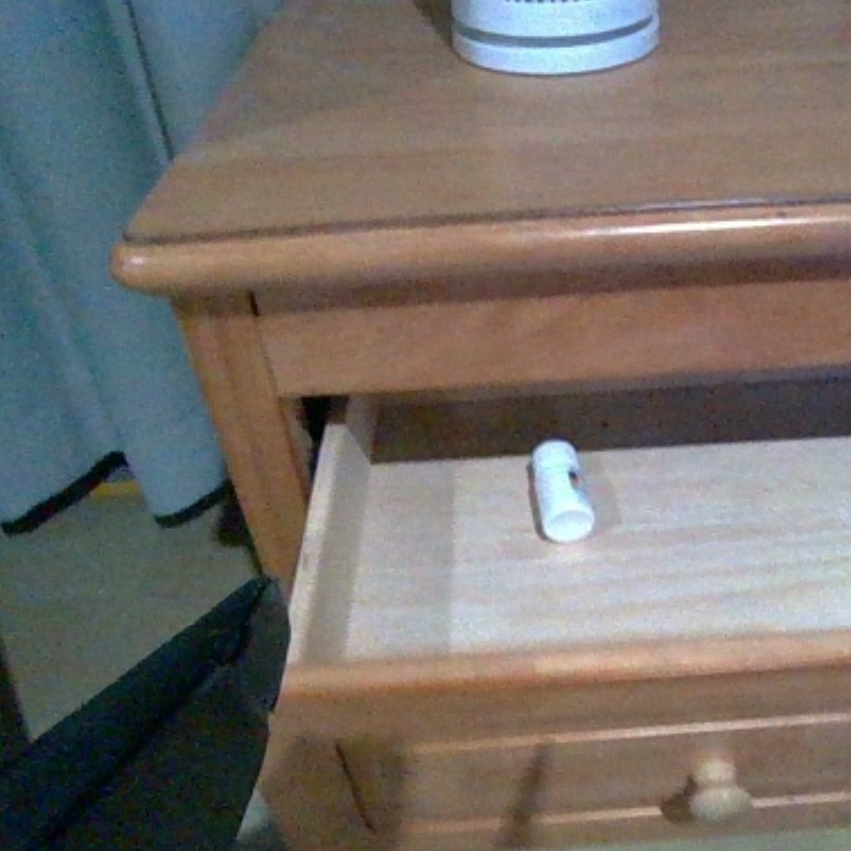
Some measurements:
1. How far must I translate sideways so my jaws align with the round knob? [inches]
2.2in right
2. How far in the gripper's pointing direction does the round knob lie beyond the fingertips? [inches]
approx. 6.5in
